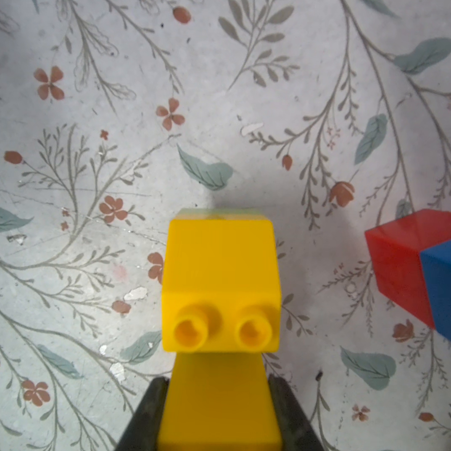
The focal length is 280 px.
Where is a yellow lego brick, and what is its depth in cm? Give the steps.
Pixel: (218, 435)
Edges: (161, 422), (277, 422)
Apparent size = 277 - 161 = 116 px
Physical size ~ 3.1 cm
Depth = focal length * physical size / apparent size = 280 * 3.1 / 116 = 7.5 cm
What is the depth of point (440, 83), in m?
0.129
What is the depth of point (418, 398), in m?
0.157
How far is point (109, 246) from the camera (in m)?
0.140
